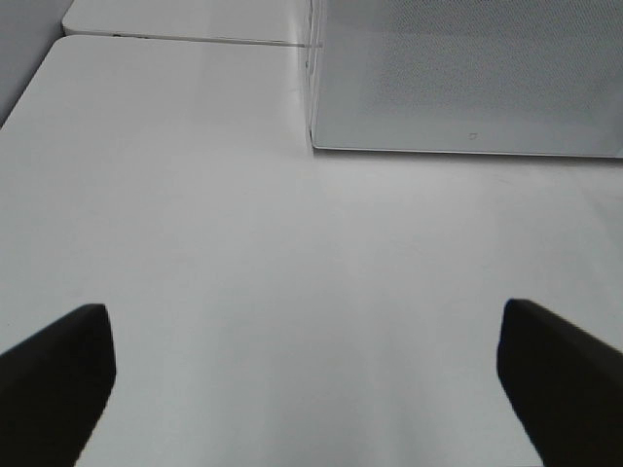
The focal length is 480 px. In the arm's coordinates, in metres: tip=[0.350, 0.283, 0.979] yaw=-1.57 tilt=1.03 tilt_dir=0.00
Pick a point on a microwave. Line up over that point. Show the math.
Microwave: pixel (467, 77)
Spot straight below the gripper: below the picture
Error right in the picture ≈ 0.148 m
Error up in the picture ≈ 0.320 m
Picture right, in the arm's axes = (cos(yaw), sin(yaw)) = (cos(-1.57), sin(-1.57)) = (0.001, -1.000)
Picture up, in the arm's axes = (-sin(yaw), cos(yaw)) = (1.000, 0.001)
Move = error right × picture right + error up × picture up = 0.148 × (0.001, -1.000) + 0.320 × (1.000, 0.001) = (0.320, -0.148) m
Goal = tip + move = (0.350, 0.283) + (0.320, -0.148) = (0.670, 0.135) m
Length of the move = √(0.320² + (-0.148)²) = 0.353 m
Lined up before the move (within 0.02 m)? 0.353 ≥ 0.02, so no
